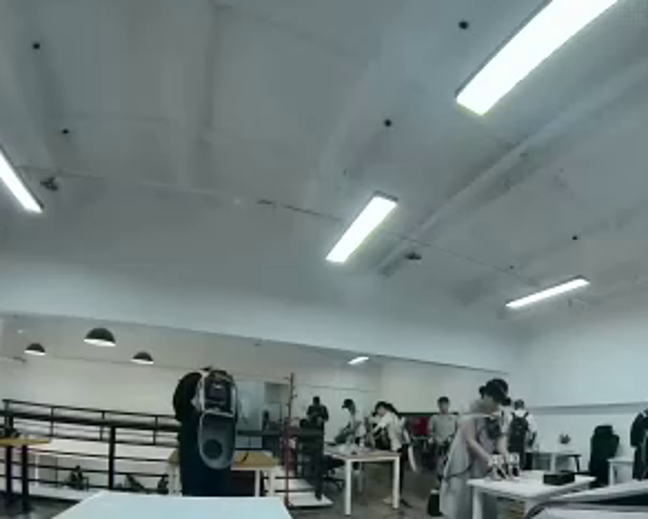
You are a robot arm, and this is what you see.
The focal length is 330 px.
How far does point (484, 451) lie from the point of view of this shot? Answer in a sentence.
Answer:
From the lens, point (484, 451) is about 6.8ft away.
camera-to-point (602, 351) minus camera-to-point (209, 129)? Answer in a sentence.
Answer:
The depth offset of point (602, 351) relative to point (209, 129) is 1.8ft.
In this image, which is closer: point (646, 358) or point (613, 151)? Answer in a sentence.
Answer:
Of point (646, 358) and point (613, 151), the one in front from the camera's view is point (613, 151).
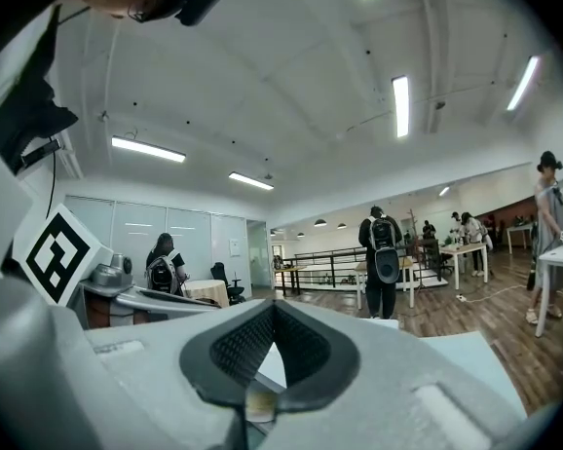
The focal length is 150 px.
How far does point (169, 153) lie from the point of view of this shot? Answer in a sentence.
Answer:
From the lens, point (169, 153) is about 5.9ft away.
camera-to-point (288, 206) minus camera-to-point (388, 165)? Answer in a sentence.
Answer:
The depth offset of point (288, 206) relative to point (388, 165) is 5.3ft.
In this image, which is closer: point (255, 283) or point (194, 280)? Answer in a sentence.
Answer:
Of point (255, 283) and point (194, 280), the one in front from the camera's view is point (194, 280).
